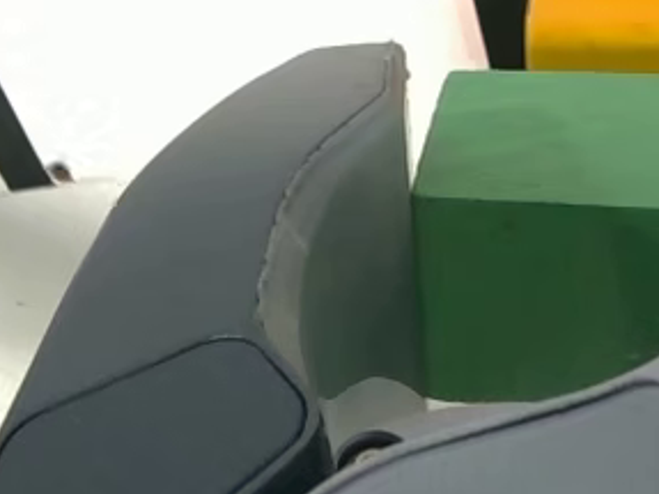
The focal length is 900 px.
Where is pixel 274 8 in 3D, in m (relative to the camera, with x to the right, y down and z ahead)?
(-0.017, -0.074, 0.275)

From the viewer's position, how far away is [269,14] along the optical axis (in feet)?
0.910

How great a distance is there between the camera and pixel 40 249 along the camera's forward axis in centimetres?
36.2

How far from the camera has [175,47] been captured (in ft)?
0.961

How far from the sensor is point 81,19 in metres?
0.295

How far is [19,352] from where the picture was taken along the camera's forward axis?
401mm

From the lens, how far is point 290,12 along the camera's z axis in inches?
10.83

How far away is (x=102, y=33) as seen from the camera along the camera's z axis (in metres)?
0.297

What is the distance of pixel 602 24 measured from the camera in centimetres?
17.8

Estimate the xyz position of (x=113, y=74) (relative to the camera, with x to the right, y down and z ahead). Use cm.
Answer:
(-7.3, -5.9, 30.5)

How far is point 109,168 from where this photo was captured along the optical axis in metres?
0.330
